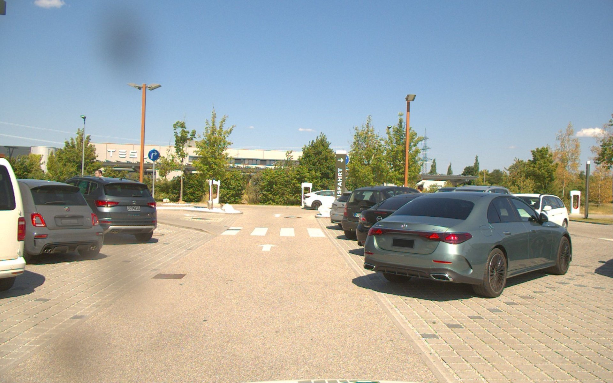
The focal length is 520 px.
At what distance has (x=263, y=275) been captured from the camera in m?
9.13

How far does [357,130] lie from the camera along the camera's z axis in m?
27.4

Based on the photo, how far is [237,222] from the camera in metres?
21.8

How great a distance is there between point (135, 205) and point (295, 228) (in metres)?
7.29

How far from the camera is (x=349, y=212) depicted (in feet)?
51.5

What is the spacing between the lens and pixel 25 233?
6.94 m

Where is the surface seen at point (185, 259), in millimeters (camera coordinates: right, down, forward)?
(-2697, 1440, 10994)

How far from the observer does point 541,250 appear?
8.75 meters

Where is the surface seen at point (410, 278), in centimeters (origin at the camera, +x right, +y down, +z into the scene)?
(166, 145, 865)

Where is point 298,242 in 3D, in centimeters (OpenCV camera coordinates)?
(-36, 147, 1462)

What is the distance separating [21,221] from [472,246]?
19.9 feet

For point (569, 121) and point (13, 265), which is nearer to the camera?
point (13, 265)

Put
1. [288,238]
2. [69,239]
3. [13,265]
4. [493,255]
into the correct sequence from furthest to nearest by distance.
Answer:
[288,238] → [69,239] → [493,255] → [13,265]

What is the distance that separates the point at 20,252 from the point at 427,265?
215 inches

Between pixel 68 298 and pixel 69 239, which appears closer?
pixel 68 298

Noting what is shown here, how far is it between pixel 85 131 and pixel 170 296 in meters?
42.9

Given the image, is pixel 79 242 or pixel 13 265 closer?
pixel 13 265

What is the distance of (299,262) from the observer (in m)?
10.6

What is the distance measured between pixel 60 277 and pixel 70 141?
39847mm

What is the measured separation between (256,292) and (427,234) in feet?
8.62

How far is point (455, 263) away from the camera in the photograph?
6935 millimetres

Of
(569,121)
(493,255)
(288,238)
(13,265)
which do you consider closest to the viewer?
(13,265)

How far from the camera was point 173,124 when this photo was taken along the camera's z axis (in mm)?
39302
